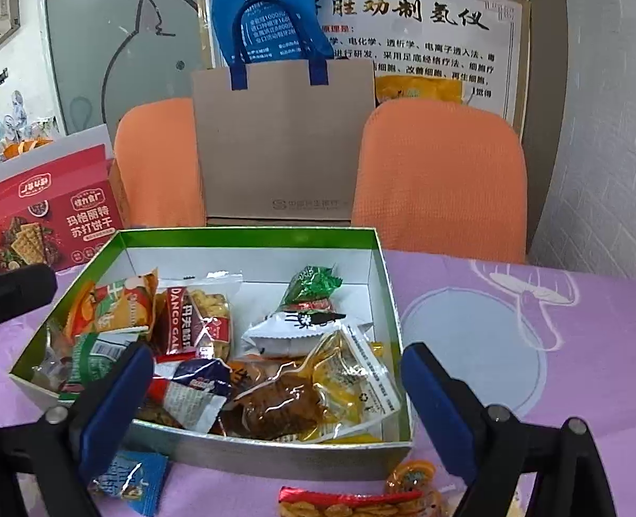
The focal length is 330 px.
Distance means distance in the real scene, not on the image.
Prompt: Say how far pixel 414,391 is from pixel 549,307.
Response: approx. 30.9 centimeters

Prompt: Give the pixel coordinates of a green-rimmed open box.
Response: 383,285

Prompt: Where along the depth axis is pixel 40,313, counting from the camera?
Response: approx. 28.3 centimeters

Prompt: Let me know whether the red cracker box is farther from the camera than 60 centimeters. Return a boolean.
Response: false

